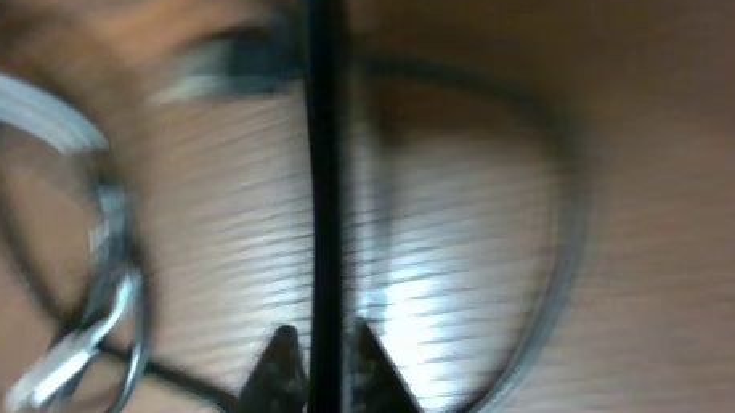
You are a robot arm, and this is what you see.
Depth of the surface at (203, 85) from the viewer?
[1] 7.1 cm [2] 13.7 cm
[2]
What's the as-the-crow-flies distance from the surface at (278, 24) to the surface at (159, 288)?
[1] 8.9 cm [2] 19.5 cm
[1]
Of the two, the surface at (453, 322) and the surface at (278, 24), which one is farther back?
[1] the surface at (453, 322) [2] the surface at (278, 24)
[1]
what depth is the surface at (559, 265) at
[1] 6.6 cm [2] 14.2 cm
[2]
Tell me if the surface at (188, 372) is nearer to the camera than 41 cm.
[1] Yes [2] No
[1]
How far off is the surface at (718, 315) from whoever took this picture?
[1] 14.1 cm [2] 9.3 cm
[1]
